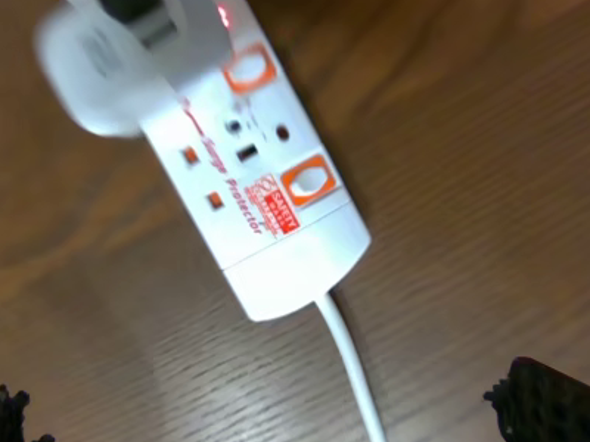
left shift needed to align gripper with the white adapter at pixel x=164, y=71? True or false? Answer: True
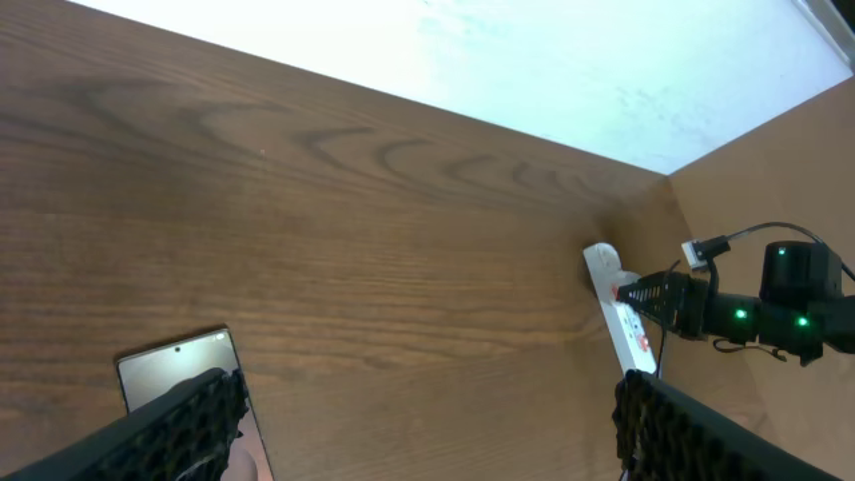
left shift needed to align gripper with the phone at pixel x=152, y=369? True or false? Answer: True
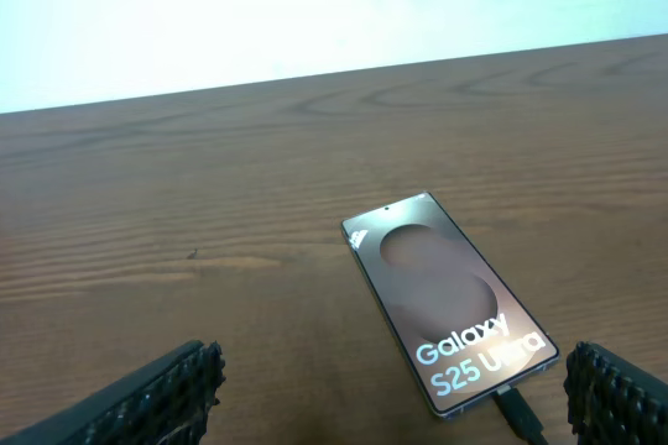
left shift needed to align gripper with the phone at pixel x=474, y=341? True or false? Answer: False
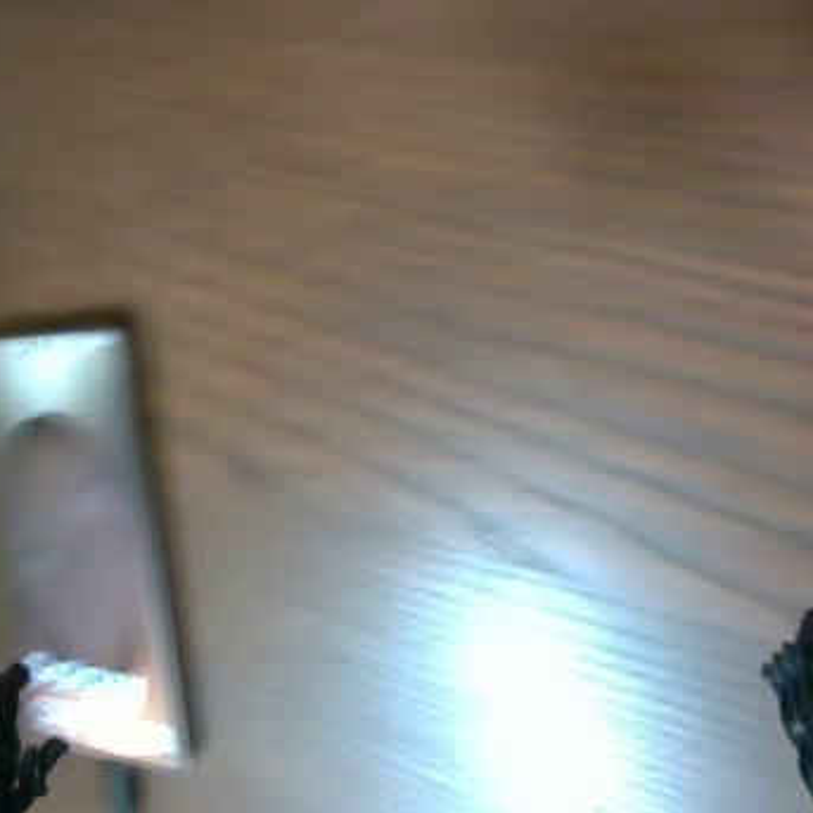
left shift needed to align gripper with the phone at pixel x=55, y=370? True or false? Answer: True
